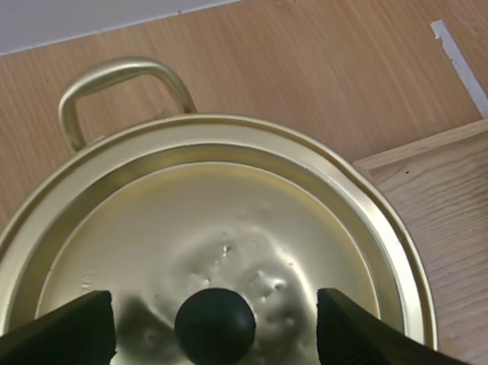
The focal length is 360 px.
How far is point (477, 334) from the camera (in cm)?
20.8
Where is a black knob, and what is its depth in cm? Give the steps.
Position in the image: (214, 328)
Edge pixels: (198, 292), (234, 364)
Apparent size = sqrt((234 - 198)**2 + (364 - 292)**2) = 80 px
Real size ~ 2.5 cm
Distance = focal length * real size / apparent size = 360 * 2.5 / 80 = 11.2 cm
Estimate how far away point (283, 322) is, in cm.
13.2
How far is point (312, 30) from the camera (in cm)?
26.0
